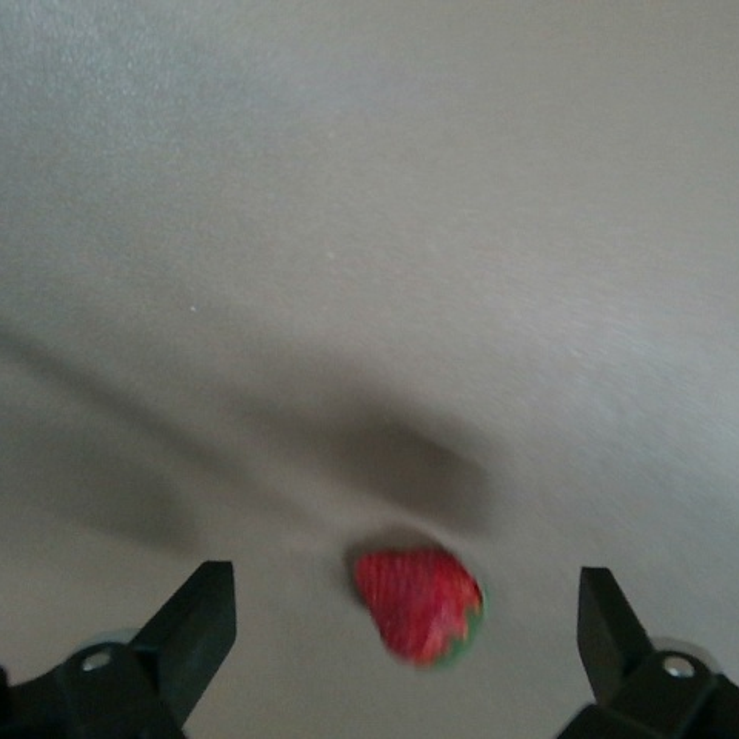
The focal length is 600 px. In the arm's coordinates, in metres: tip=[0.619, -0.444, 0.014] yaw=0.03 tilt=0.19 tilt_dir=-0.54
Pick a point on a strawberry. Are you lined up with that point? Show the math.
Strawberry: pixel (417, 605)
Where the gripper would land: (404, 582)
Offset right in the picture ≈ 0.004 m
Offset up in the picture ≈ -0.006 m
Picture right, in the arm's axes = (cos(yaw), sin(yaw)) = (cos(0.03), sin(0.03)) = (1.000, 0.030)
Picture up, in the arm's axes = (-sin(yaw), cos(yaw)) = (-0.030, 1.000)
Move = offset right × picture right + offset up × picture up = 0.004 × (1.000, 0.030) + (-0.006) × (-0.030, 1.000) = (0.004, -0.006) m
Goal = tip + move = (0.619, -0.444) + (0.004, -0.006) = (0.623, -0.450) m
Length of the move = √(0.004² + (-0.006)²) = 0.007 m
Lined up (within 0.02 m)? 0.007 < 0.02, so yes
